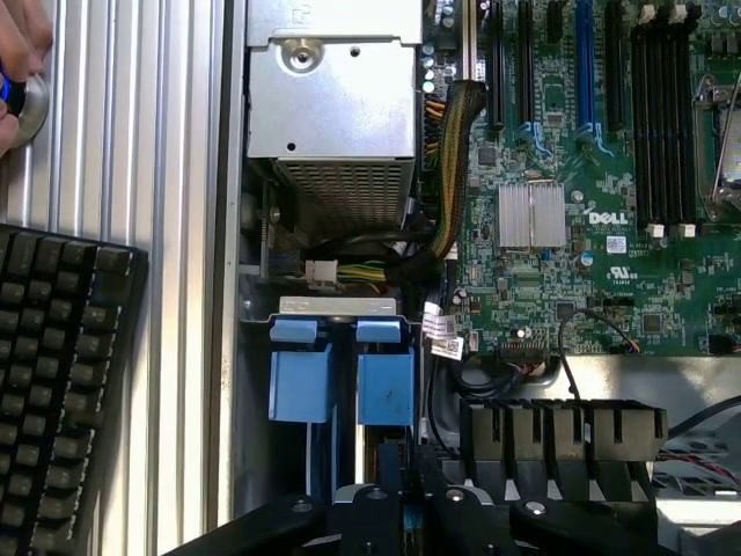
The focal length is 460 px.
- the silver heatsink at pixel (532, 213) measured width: 0.045 m
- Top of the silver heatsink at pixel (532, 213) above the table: 0.027 m
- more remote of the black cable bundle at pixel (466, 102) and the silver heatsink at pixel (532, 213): The silver heatsink
